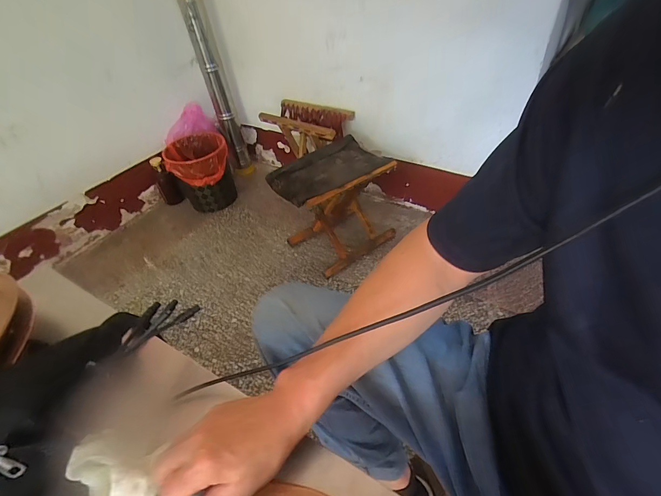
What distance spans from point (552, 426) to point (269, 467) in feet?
0.830

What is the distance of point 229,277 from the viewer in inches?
45.90

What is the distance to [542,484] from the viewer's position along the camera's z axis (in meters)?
0.318

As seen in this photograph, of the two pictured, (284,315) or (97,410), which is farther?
(284,315)

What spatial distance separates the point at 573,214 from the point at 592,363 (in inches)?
4.95

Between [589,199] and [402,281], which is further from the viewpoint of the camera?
[402,281]

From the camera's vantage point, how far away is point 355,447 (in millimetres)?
552

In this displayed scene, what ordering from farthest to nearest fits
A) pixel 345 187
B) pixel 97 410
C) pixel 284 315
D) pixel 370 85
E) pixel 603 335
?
1. pixel 370 85
2. pixel 345 187
3. pixel 284 315
4. pixel 97 410
5. pixel 603 335

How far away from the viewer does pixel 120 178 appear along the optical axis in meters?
1.371

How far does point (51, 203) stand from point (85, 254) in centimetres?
21.3

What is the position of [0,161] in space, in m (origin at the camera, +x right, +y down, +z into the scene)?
(-1.009, -0.265, 1.059)

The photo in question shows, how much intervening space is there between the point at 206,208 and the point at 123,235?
32.9 centimetres

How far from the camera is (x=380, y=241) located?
46.91 inches

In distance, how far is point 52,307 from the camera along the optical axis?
0.551 m

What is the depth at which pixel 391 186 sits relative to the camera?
132.2cm

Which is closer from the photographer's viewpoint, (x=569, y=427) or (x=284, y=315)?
(x=569, y=427)

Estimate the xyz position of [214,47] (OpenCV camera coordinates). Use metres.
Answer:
(-0.449, -0.772, 1.335)

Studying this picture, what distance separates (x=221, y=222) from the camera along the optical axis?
1385 mm

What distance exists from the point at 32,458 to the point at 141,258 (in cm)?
105.1

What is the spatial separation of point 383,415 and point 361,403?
0.032 meters

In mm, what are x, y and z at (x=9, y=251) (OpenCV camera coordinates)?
(-1084, 12, 1167)

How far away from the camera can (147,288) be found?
1.167 metres

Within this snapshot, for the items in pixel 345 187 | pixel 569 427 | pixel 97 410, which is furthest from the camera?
pixel 345 187
